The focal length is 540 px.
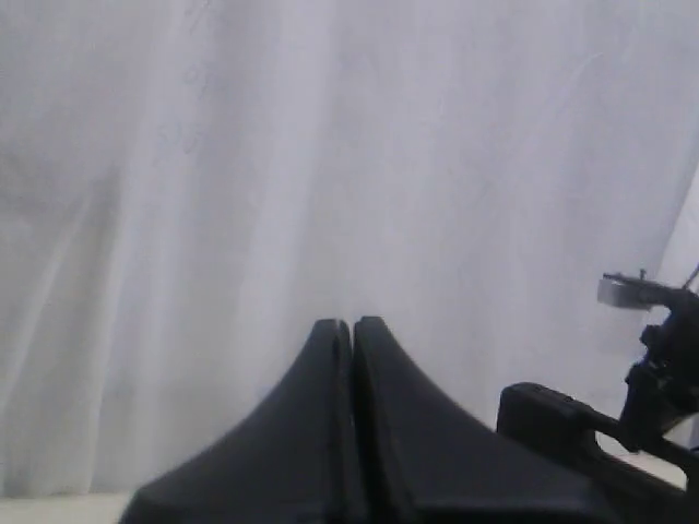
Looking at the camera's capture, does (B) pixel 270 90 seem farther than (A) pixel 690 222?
No

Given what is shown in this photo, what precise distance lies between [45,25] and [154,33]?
9.9 cm

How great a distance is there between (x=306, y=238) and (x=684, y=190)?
2.269ft

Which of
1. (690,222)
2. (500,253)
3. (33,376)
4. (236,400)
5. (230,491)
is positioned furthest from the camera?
(690,222)

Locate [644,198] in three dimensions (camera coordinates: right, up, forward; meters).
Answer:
(0.494, 0.066, 0.902)

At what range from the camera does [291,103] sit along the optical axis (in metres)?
0.633

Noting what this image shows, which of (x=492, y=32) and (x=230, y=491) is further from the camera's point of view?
(x=492, y=32)

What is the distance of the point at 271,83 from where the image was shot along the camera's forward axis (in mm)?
619

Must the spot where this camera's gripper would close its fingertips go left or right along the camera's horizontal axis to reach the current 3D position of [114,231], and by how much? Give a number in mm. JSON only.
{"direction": "left", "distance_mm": 247}

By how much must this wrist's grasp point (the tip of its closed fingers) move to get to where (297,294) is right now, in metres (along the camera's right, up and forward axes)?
(-0.065, -0.040, 0.564)

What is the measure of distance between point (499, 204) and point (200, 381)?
47.6 cm

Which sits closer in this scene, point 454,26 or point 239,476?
point 239,476

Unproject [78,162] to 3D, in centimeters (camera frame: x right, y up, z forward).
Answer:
(-27.2, 7.6, 54.8)

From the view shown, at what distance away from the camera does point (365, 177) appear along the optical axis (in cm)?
69.1

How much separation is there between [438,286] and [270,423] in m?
0.710

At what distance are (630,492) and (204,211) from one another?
1.648 ft

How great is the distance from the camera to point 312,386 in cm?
8.4

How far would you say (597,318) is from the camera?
36.08 inches

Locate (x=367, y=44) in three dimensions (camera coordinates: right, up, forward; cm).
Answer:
(2.4, 23.7, 66.0)

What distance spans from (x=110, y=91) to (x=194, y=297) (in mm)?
241

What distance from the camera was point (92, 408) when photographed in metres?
0.592

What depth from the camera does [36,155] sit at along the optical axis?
20.97 inches

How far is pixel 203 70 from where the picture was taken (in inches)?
23.14

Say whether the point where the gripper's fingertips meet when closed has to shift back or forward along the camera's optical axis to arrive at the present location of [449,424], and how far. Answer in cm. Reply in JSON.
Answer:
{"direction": "back", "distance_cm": 4.7}

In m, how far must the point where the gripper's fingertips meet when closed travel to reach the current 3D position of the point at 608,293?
0.412

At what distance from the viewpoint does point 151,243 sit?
23.54 inches

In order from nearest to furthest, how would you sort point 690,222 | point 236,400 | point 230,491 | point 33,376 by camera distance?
point 230,491
point 33,376
point 236,400
point 690,222
